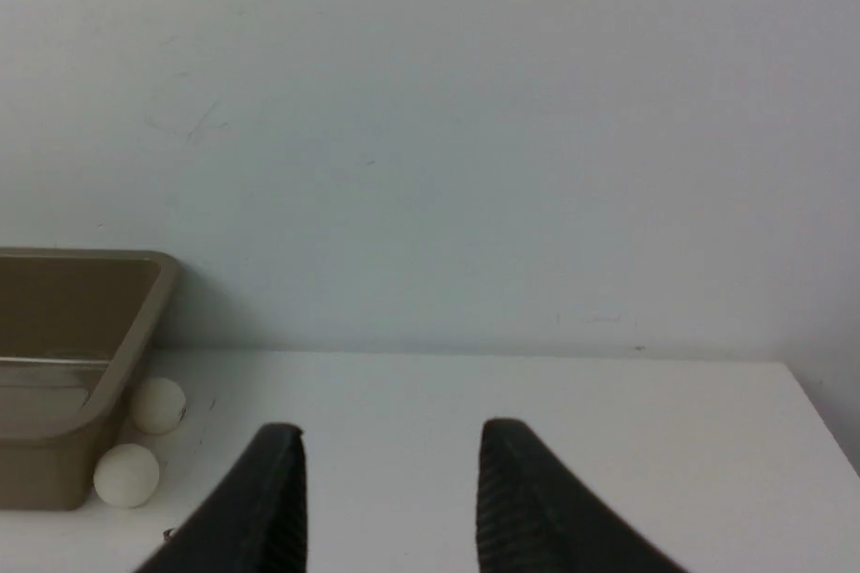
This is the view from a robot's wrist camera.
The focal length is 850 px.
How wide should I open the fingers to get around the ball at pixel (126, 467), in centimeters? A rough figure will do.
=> 4 cm
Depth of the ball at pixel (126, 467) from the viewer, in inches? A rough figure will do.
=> 21 in
